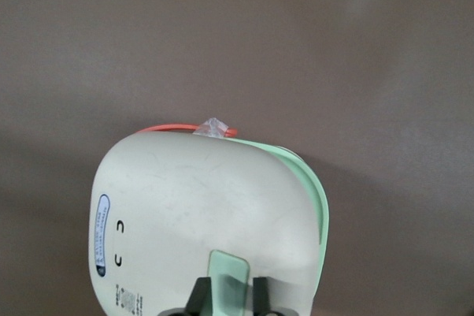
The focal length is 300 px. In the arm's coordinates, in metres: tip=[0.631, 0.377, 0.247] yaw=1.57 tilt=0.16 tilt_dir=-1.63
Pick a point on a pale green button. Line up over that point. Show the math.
Pale green button: at (228, 268)
Where the gripper would land: (234, 286)
Error right in the picture ≈ -0.003 m
Error up in the picture ≈ 0.009 m
Picture right, in the arm's axes = (cos(yaw), sin(yaw)) = (cos(1.57), sin(1.57)) = (0.001, 1.000)
Picture up, in the arm's axes = (-sin(yaw), cos(yaw)) = (-1.000, 0.001)
Move = error right × picture right + error up × picture up = -0.003 × (0.001, 1.000) + 0.009 × (-1.000, 0.001) = (-0.009, -0.003) m
Target = tip + move = (0.631, 0.377) + (-0.009, -0.003) = (0.622, 0.374) m
Distance to move = √((-0.009)² + (-0.003)²) = 0.009 m
Lined up already (within 0.02 m)? 0.009 < 0.02, so yes
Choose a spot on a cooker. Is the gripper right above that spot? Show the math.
Cooker: at (194, 213)
Where the gripper would land: (234, 286)
Error right in the picture ≈ -0.024 m
Error up in the picture ≈ 0.035 m
Picture right, in the arm's axes = (cos(yaw), sin(yaw)) = (cos(1.57), sin(1.57)) = (0.001, 1.000)
Picture up, in the arm's axes = (-sin(yaw), cos(yaw)) = (-1.000, 0.001)
Move = error right × picture right + error up × picture up = -0.024 × (0.001, 1.000) + 0.035 × (-1.000, 0.001) = (-0.035, -0.024) m
Target = tip + move = (0.631, 0.377) + (-0.035, -0.024) = (0.596, 0.353) m
Distance to move = √((-0.035)² + (-0.024)²) = 0.042 m
Lined up (within 0.02 m)? 0.042 ≥ 0.02, so no
